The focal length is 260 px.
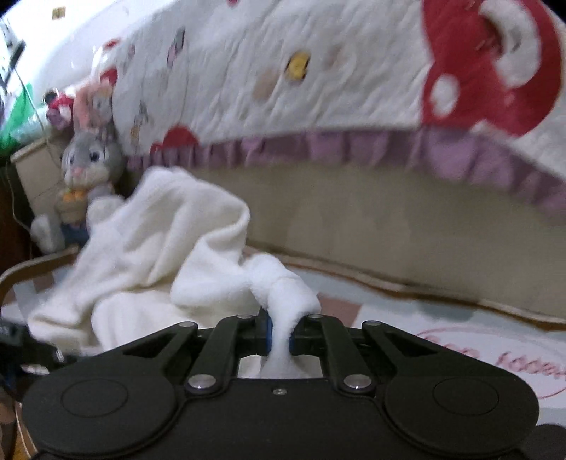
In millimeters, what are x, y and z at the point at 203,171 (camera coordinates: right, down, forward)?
(-143, -144, 480)

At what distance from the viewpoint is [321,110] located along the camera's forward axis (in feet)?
0.945

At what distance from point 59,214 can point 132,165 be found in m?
0.252

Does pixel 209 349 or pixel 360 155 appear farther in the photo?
pixel 360 155

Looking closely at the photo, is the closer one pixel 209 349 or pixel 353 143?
pixel 209 349

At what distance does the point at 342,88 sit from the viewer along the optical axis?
0.259 meters

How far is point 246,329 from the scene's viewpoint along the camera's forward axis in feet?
0.314

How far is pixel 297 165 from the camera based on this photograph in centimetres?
36.4

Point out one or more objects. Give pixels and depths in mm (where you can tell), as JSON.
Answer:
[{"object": "plush rabbit", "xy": [84, 170], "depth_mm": 544}, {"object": "quilt", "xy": [318, 71], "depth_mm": 262}, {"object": "checked rug", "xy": [406, 311], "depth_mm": 310}, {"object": "cream fleece garment", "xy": [148, 255]}]

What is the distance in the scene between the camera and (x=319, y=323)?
0.316 ft

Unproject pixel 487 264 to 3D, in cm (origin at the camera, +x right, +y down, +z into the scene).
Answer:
(27.8, 2.4, 26.5)

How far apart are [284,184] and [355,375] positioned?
0.362 meters

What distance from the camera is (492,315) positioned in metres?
0.257

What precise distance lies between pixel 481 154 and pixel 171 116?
1.658 ft

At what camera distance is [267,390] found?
55mm

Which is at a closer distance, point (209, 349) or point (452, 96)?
point (209, 349)

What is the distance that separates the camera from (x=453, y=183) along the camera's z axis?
0.822 ft

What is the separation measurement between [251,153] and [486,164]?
1.039 ft
